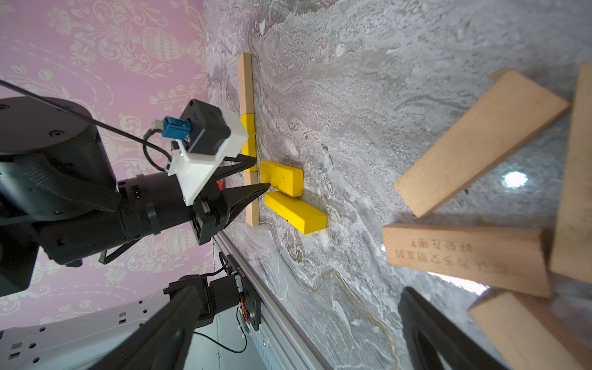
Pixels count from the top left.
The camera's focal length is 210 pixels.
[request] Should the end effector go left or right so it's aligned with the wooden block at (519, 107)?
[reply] It's right for the wooden block at (519, 107).
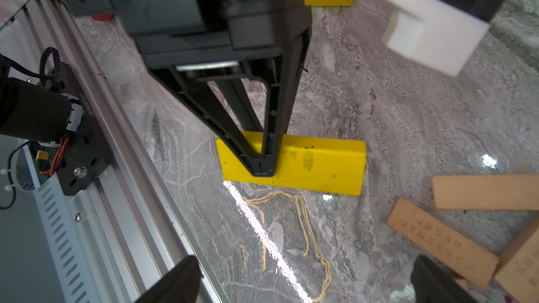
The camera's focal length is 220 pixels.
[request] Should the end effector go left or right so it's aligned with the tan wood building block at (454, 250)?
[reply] It's right for the tan wood building block at (454, 250).
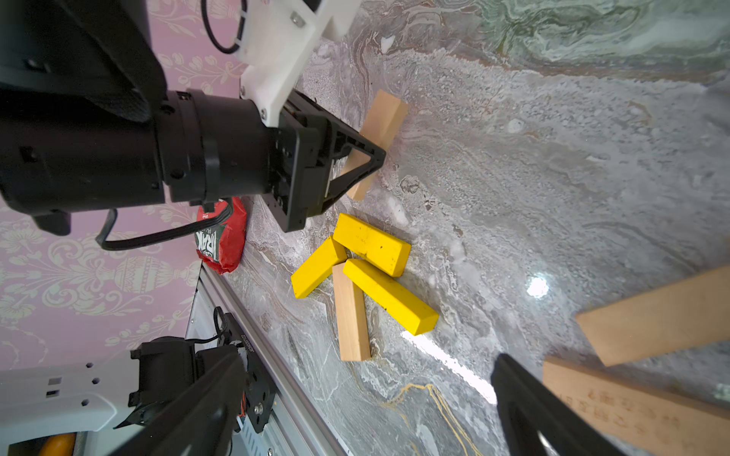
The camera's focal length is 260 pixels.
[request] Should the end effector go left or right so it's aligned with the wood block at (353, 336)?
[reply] It's left for the wood block at (353, 336).
